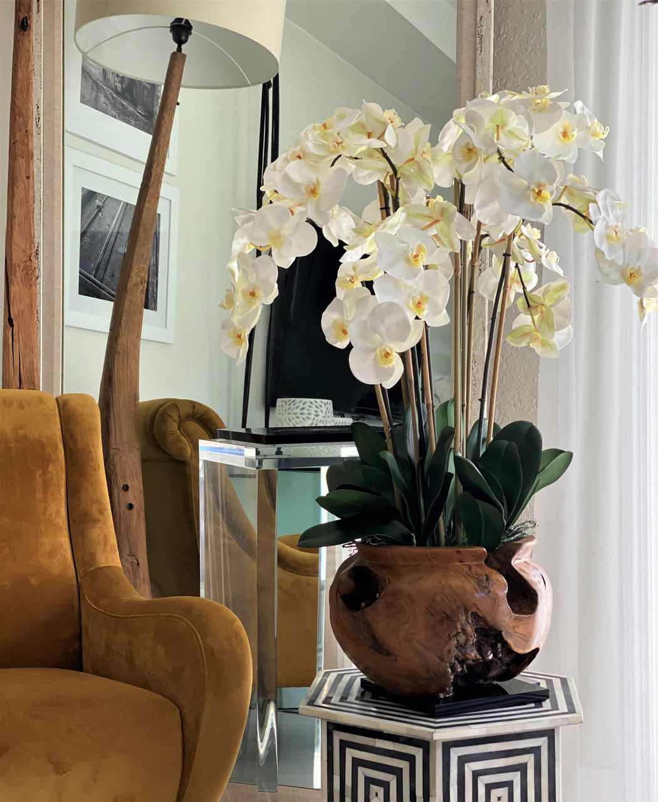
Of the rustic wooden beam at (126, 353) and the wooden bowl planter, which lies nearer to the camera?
The wooden bowl planter.

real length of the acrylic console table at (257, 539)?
About 0.77 m.

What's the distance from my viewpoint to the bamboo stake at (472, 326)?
About 2.06 m.

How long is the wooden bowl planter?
About 0.35 m.

